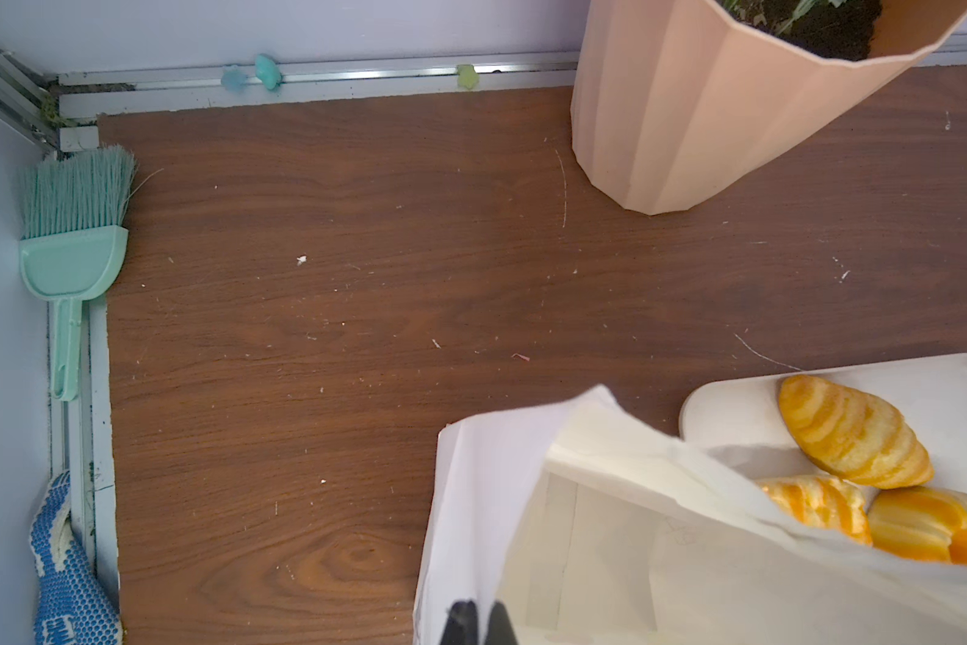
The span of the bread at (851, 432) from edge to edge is 63 millimeters.
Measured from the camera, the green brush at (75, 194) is 355 millimeters away.
